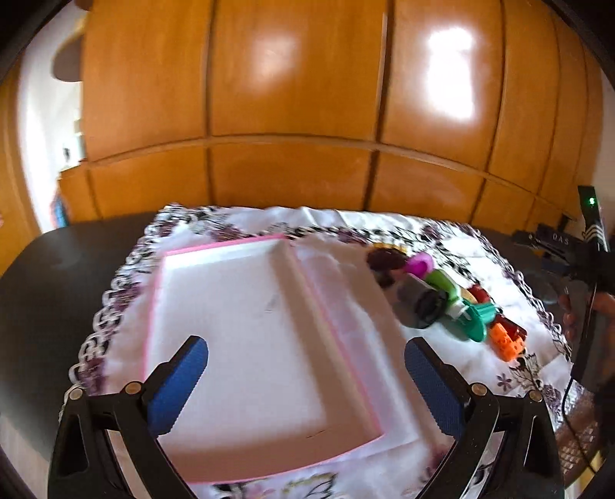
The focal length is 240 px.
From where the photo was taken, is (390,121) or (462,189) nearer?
(390,121)

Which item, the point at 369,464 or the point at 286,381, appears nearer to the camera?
the point at 369,464

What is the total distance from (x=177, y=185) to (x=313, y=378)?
52.7cm

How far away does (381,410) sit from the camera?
0.624 ft

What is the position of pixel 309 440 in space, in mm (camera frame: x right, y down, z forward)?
(4, 147, 163)

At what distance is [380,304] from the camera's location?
1.009 feet

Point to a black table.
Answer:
(65, 264)

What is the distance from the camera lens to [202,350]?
3.94 inches

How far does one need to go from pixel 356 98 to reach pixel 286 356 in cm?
51.3

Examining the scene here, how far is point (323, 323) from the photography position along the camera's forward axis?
0.246m

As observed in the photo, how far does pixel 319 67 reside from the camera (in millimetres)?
360

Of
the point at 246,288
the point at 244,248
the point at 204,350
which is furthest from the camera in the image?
the point at 244,248

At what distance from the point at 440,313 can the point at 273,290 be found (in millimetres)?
228

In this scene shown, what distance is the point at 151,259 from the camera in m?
0.340

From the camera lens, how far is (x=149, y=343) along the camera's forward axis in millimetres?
199

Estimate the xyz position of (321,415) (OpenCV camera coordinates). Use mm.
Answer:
(15, 133, 183)

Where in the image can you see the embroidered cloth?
(454,361)

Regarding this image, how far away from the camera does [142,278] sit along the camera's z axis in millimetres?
305

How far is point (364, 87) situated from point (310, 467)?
0.625 m
